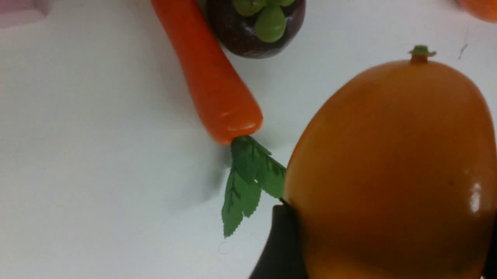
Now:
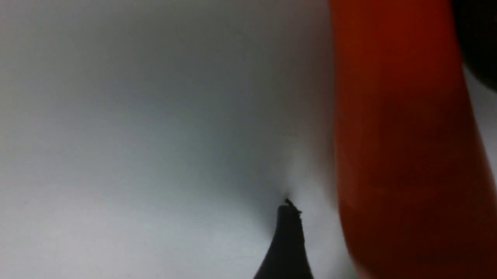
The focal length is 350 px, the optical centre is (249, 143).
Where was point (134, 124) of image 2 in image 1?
[106, 114]
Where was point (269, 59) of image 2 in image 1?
[162, 70]
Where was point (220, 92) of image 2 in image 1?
[144, 90]
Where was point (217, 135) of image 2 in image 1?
[148, 110]
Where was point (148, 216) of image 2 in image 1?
[124, 160]
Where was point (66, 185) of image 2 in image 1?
[77, 155]
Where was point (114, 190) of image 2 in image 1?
[103, 150]
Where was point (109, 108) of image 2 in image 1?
[91, 109]
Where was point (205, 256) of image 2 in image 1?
[158, 173]
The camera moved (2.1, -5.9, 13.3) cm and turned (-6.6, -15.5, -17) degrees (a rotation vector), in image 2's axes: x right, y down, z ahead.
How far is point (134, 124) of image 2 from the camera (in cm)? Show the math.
Same point in image 1: (106, 114)
Lens distortion: small
Without the rotation = (106, 114) rotated by (6.6, 15.5, 17) degrees = (224, 51)
Disparity in x = 224 − 134 = 90 px
Pixels from centre = 224 − 249 = -25 px
Depth = (focal length × move right − pixels from centre × move ahead) / disparity = (350 × 2.1 − (-25) × 13.3) / 90 = (735 − (-332.5)) / 90 = 1067.5 / 90 = 11.9 cm
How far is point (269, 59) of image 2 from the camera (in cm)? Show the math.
Same point in image 1: (162, 70)
Lens distortion: small
Without the rotation = (162, 70) rotated by (6.6, 15.5, 17) degrees = (287, 20)
Disparity in y = 20 − 59 = -39 px
Pixels from centre = 20 − 143 = -123 px
Depth = (focal length × move down − pixels from centre × move ahead) / disparity = (350 × (-5.9) − (-123) × 13.3) / (-39) = (-2065 − (-1635.9)) / (-39) = -429.1 / (-39) = 11.0 cm
